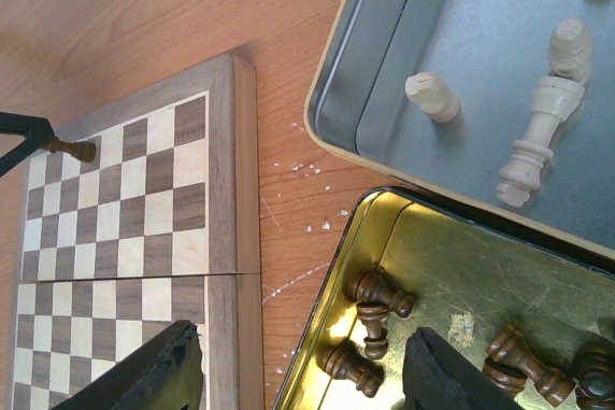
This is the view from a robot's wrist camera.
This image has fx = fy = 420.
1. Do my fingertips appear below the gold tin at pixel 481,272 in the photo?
yes
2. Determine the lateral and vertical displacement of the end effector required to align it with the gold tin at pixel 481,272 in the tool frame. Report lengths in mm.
right by 81 / down by 47
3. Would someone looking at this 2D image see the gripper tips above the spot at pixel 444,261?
no
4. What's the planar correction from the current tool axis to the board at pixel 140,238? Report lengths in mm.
left by 119 / down by 92
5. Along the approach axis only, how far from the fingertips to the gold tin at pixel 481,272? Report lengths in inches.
3.4
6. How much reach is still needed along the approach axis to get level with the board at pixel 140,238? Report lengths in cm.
18.2
